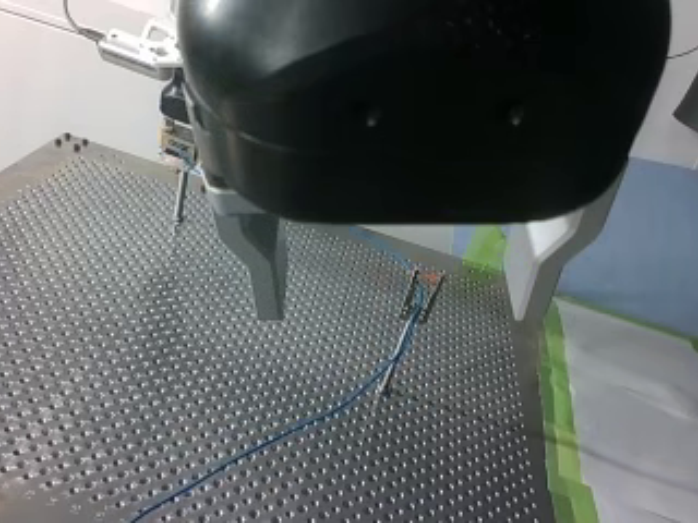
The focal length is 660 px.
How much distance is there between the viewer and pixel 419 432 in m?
0.726

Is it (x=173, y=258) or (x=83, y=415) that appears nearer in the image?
(x=83, y=415)

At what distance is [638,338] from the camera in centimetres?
105.7

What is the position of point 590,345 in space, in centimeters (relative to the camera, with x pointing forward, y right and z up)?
(99.5, 36.2, -12.6)

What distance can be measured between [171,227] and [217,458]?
1.387 ft

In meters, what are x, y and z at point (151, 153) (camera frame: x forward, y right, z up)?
(1.598, -0.473, 0.258)

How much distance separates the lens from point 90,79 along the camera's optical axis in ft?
5.010

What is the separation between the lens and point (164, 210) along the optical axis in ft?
3.232

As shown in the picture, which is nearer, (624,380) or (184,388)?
(184,388)

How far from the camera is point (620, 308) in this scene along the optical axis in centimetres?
117.3

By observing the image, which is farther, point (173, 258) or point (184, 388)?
point (173, 258)

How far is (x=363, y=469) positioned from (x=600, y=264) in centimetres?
77.2

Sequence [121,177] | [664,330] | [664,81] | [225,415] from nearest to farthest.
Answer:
[225,415]
[121,177]
[664,330]
[664,81]

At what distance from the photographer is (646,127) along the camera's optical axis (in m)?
1.576

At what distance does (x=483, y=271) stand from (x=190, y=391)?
57.7 cm

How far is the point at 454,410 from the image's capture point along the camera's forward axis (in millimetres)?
773

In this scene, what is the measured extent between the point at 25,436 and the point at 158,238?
1.254 feet

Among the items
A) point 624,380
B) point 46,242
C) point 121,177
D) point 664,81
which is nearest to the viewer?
point 46,242

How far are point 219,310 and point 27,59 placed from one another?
104.7 centimetres

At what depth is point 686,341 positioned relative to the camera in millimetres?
1099

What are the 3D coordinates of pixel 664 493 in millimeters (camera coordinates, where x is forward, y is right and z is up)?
(757, 362, -267)

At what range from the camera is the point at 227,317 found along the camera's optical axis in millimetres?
808

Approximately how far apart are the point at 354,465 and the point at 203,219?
1.579ft
